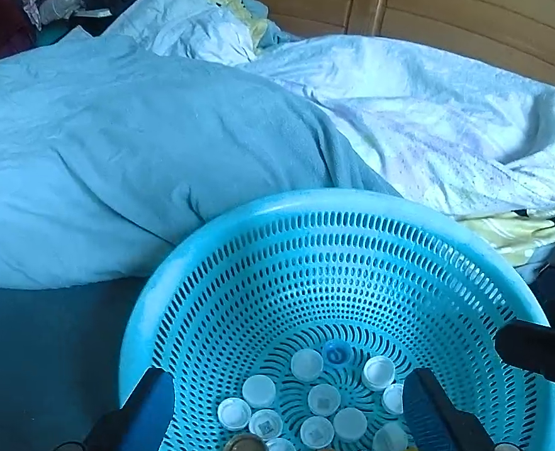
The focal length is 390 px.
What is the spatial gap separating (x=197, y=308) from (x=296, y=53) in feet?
2.196

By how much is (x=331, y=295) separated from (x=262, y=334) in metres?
0.095

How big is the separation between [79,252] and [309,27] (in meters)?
1.087

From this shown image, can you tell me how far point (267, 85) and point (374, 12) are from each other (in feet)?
2.141

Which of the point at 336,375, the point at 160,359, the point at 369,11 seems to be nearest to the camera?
the point at 160,359

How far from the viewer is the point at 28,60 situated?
88.7cm

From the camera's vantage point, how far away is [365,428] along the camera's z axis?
0.320 metres

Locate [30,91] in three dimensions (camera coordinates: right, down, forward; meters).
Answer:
(-0.623, -0.363, 0.803)

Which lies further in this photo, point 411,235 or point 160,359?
point 411,235

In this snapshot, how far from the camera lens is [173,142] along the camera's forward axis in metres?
0.533

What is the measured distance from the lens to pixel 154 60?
2.954ft

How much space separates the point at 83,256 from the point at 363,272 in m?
0.352

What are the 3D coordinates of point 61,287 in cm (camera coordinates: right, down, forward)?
(-28.8, 7.5, 45.6)

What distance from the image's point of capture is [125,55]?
964 millimetres

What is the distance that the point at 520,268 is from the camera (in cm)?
46.7

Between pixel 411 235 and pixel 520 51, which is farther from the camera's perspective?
pixel 520 51

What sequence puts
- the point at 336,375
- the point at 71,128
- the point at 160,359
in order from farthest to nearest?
the point at 71,128 > the point at 336,375 > the point at 160,359

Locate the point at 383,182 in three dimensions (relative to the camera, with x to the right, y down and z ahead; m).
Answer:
(0.139, -0.058, 0.499)

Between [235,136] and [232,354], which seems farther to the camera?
[235,136]

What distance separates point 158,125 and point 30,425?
0.454 metres

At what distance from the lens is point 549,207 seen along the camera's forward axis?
19.61 inches

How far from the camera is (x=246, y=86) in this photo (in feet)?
2.055

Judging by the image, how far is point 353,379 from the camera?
0.367 metres
